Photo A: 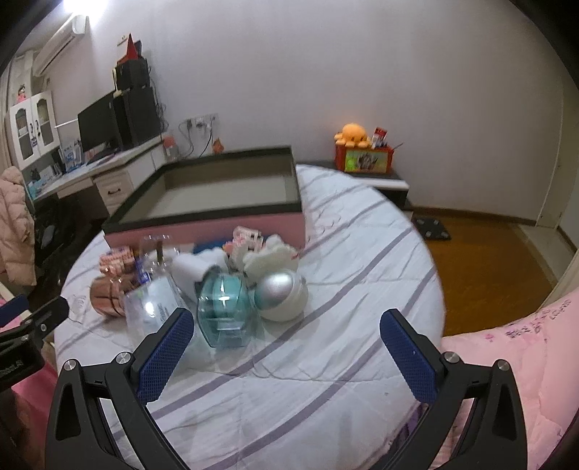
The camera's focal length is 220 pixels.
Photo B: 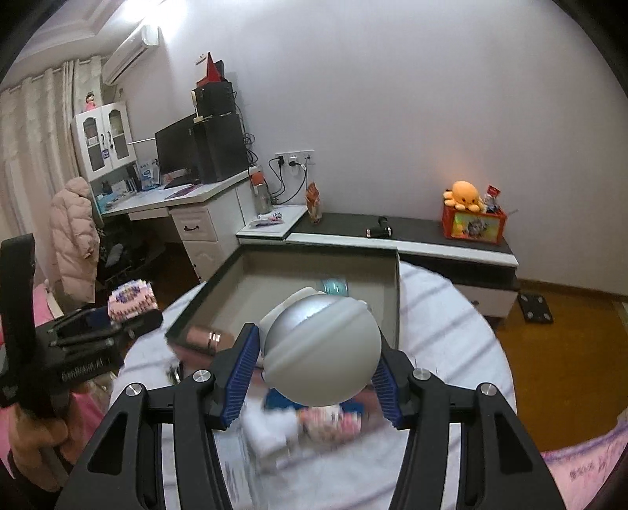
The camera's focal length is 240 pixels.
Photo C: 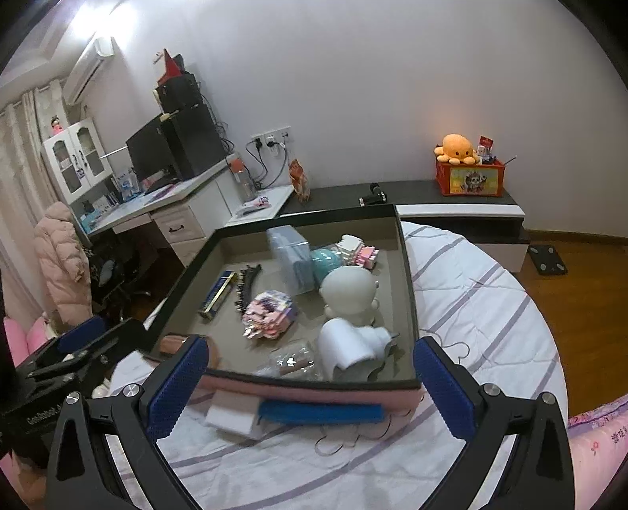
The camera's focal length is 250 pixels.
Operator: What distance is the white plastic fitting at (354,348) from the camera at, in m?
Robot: 0.161 meters.
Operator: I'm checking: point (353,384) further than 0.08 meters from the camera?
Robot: Yep.
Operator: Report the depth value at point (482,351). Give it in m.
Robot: 0.173 meters.
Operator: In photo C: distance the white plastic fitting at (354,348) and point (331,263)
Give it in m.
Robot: 0.107 meters.
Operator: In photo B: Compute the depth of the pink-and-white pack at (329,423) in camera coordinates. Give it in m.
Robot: 0.183 meters.
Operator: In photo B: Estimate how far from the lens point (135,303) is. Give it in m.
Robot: 0.170 meters.
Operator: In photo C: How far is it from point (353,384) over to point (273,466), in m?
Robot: 0.106 meters.
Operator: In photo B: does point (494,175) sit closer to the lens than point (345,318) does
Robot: Nope.
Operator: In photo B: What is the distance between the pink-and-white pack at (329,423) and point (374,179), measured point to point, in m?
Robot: 1.281 meters.
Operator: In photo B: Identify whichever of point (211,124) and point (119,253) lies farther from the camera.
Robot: Point (119,253).
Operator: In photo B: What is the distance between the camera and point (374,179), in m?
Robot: 1.245 meters.
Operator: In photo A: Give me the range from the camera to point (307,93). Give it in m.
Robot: 1.101 meters.
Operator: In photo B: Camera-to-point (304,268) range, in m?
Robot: 0.428 meters.
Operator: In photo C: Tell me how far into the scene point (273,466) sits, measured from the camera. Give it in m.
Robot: 0.142 meters.
